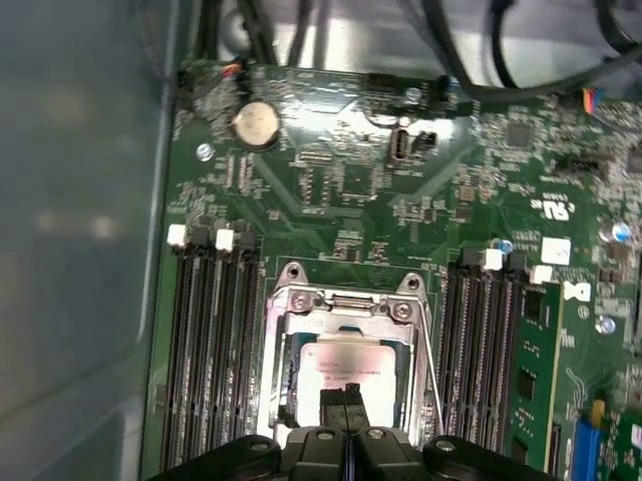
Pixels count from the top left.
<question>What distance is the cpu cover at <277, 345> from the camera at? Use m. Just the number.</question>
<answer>0.184</answer>
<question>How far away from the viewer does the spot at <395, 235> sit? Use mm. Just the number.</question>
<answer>186</answer>
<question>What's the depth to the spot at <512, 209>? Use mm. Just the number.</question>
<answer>187</answer>
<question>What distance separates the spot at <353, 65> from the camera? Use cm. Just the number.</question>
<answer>20.1</answer>
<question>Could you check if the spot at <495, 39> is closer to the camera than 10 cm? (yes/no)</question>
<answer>no</answer>
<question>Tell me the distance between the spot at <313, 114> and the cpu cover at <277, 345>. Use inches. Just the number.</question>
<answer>4.3</answer>
